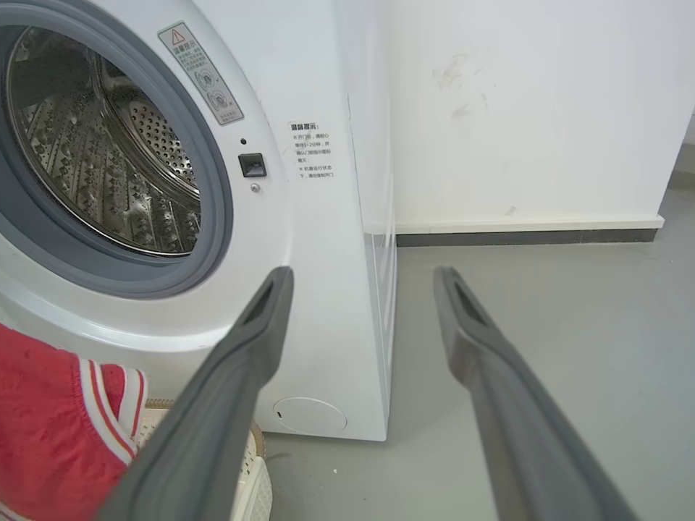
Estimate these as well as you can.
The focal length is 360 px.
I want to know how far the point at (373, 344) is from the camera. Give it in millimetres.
437mm
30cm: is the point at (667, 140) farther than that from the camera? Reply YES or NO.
YES
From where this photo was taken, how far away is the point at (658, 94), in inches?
28.1in
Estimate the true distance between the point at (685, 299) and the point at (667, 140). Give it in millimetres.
360mm
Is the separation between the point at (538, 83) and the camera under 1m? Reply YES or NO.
YES
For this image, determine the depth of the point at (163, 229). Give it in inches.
28.4in
